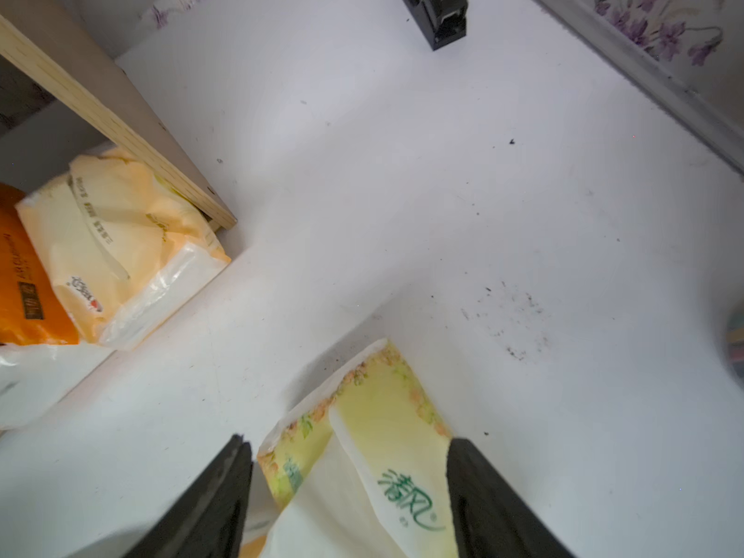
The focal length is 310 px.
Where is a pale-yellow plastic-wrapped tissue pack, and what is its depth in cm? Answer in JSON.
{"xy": [127, 247], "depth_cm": 19.8}
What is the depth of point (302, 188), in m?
0.260
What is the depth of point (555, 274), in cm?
20.2
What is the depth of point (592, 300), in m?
0.194
